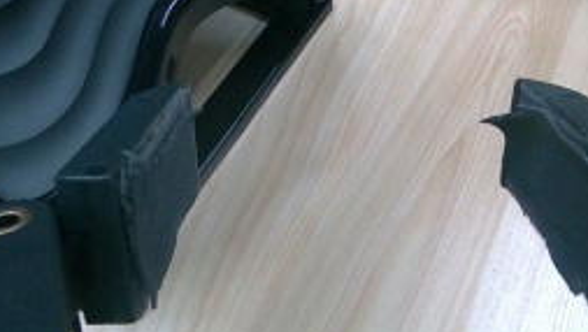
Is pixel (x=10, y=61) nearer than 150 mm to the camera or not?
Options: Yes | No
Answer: No
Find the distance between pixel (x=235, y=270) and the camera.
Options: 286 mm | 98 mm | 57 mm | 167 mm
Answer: 286 mm
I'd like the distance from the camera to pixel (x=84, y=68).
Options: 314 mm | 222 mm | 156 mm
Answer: 222 mm
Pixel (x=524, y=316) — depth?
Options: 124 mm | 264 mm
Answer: 264 mm
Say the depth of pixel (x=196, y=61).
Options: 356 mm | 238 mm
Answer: 356 mm
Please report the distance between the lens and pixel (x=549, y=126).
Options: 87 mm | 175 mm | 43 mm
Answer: 87 mm
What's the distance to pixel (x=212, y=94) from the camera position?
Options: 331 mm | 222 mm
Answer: 331 mm
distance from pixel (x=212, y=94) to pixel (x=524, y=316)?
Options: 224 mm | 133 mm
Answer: 224 mm
